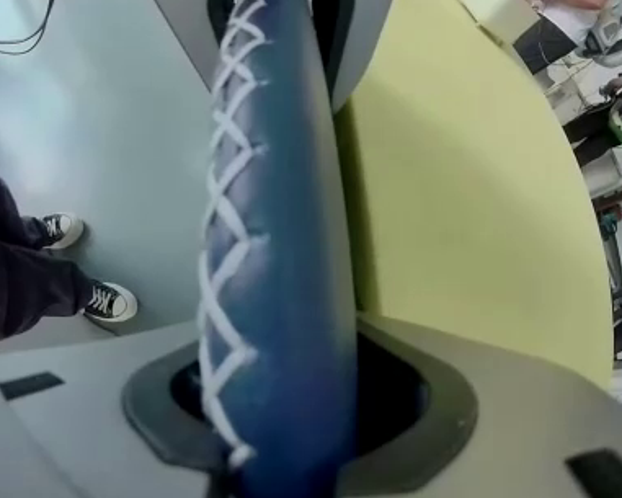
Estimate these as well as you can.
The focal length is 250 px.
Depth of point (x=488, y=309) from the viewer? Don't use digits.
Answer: Seventeen centimetres.
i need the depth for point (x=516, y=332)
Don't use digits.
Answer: Eighteen centimetres.
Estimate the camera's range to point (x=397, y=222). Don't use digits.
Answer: Fifteen centimetres.
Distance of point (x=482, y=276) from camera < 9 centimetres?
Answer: No.
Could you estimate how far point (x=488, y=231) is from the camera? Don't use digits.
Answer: Eighteen centimetres.
